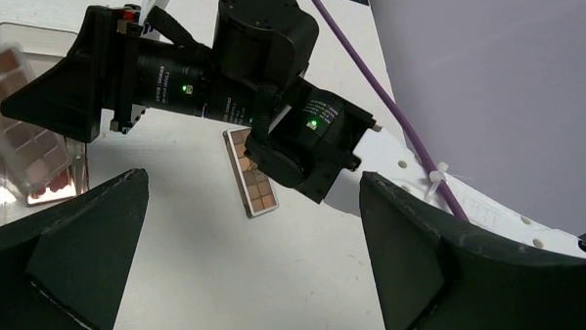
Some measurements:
* **Euclidean distance to the long brown eyeshadow palette at column 256, row 190 from fingertips:** 0.415 m
